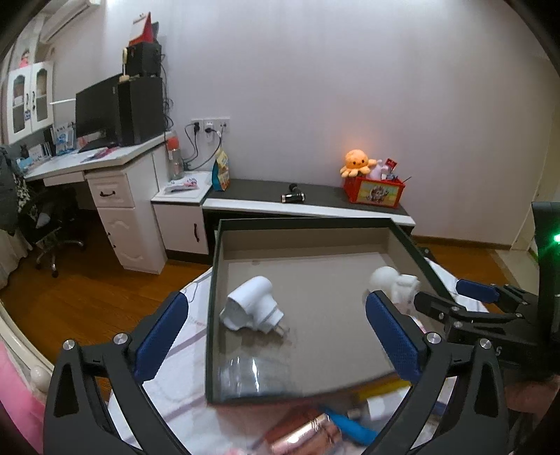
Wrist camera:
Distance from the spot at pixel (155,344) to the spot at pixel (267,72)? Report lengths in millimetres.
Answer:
Around 1277 mm, point to point.
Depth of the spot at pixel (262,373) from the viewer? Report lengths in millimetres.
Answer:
The depth is 139 mm.
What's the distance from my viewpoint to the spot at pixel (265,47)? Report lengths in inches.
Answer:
Roughly 34.1 in.
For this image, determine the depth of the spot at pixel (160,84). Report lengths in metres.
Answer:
Approximately 0.887 m.
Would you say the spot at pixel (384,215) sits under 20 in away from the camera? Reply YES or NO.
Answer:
NO.
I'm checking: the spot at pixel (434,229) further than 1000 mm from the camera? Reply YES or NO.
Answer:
YES.
